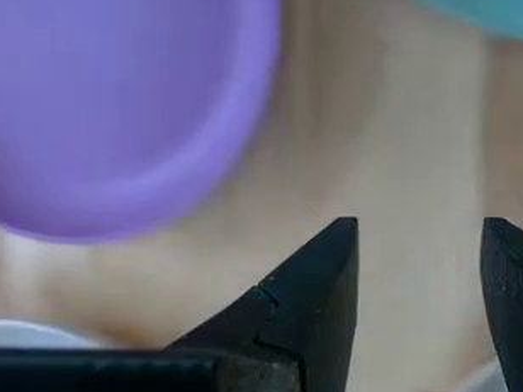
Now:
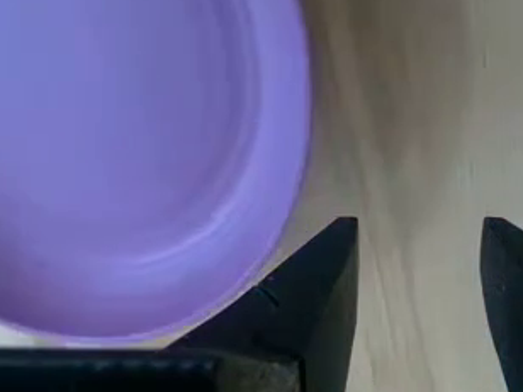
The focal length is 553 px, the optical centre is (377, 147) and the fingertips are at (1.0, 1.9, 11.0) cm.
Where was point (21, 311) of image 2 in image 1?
[1, 211]
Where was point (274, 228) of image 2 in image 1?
[218, 170]
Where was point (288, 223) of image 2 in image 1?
[229, 172]
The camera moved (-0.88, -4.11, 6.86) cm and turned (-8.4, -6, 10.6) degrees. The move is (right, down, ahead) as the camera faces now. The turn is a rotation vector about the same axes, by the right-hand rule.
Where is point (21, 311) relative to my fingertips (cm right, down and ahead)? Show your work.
In image 1: (1, 211)
Lens distortion: small
With the camera's turn undone = (1, 211) rotated by (8.4, 6, -10.6) degrees = (94, 187)
Disparity in y = 187 − 311 = -124 px
Pixels from centre = 187 − 147 = 40 px
Depth = (focal length × move down − pixels from centre × move ahead) / disparity = (553 × (-4.11) − 40 × 6.86) / (-124) = (-2272.83 − 274.4) / (-124) = -2547.23 / (-124) = 20.5 cm
Right of the camera ≈ -13.4 cm
Down from the camera ≈ 6.2 cm
Offset = (right, down, depth) − fingertips = (-13.4, 6.2, 20.5) − (1.0, 1.9, 11.0) = (-14.4, 4.3, 9.5) cm
Between the fingers? no
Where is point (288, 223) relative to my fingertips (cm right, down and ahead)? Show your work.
In image 1: (229, 172)
Lens distortion: small
With the camera's turn undone = (229, 172) rotated by (8.4, 6, -10.6) degrees = (289, 112)
Disparity in y = 112 − 223 = -111 px
Pixels from centre = 112 − 147 = -35 px
Depth = (focal length × move down − pixels from centre × move ahead) / disparity = (553 × (-4.11) − (-35) × 6.86) / (-111) = (-2272.83 − (-240.1)) / (-111) = -2032.73 / (-111) = 18.3 cm
Right of the camera = (x − centre x) × depth / focal length = (288 − 377) × 18.3 / 553 = -2.9 cm
Down from the camera = (y − centre y) × depth / focal length = (223 − 147) × 18.3 / 553 = 2.5 cm
Offset = (right, down, depth) − fingertips = (-2.9, 2.5, 18.3) − (1.0, 1.9, 11.0) = (-3.9, 0.6, 7.3) cm
Between the fingers? no
